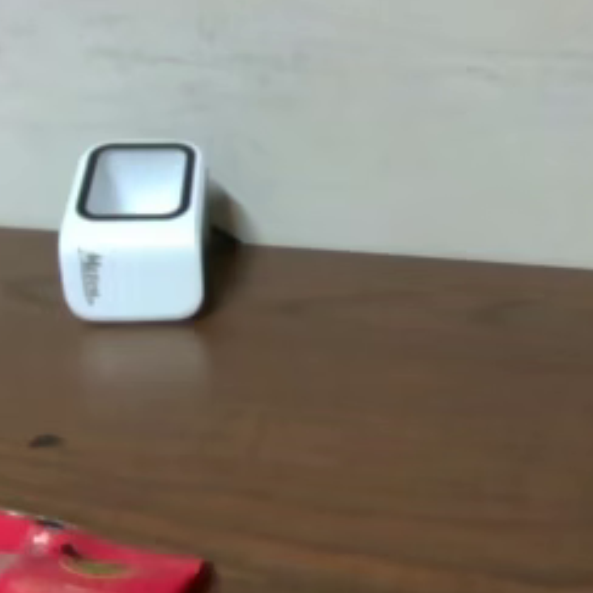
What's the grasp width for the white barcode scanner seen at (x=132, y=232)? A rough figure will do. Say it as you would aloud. Eighty-six millimetres.
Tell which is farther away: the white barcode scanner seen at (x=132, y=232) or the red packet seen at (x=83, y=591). The white barcode scanner.
